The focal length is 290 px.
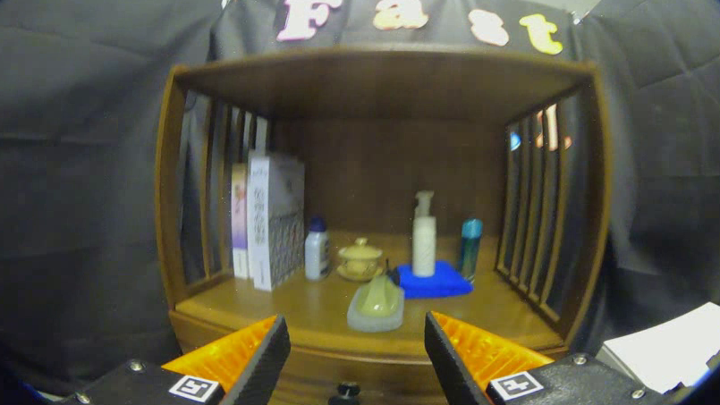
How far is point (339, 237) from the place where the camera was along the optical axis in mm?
648

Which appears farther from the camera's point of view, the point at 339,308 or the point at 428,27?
the point at 428,27

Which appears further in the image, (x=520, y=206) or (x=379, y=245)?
(x=379, y=245)

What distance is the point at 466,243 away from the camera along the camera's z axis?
0.516 meters

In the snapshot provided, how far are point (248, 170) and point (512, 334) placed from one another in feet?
1.639

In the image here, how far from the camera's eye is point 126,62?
680 millimetres

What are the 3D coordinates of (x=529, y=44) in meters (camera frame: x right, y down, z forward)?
(0.733, -0.766, 0.915)

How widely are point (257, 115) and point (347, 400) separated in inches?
23.83

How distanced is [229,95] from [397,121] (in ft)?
1.166

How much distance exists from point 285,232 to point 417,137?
1.162ft

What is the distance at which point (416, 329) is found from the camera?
1.155 ft

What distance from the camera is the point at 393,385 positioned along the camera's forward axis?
0.285 metres

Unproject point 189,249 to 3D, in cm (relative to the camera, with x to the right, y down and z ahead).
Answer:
(-63.0, 20.6, 94.2)

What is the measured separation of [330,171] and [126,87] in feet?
2.809

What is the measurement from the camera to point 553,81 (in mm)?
279

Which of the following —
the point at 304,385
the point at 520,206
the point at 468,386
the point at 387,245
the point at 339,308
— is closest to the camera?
the point at 468,386

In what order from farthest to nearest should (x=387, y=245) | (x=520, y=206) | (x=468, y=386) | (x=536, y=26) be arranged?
(x=536, y=26) > (x=387, y=245) > (x=520, y=206) > (x=468, y=386)

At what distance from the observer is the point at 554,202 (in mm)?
382

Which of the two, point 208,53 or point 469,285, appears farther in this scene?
point 208,53

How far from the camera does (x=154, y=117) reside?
848 mm

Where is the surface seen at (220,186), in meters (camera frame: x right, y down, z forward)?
(-0.241, -0.031, 0.467)

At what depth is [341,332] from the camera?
344 millimetres

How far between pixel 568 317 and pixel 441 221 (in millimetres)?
376
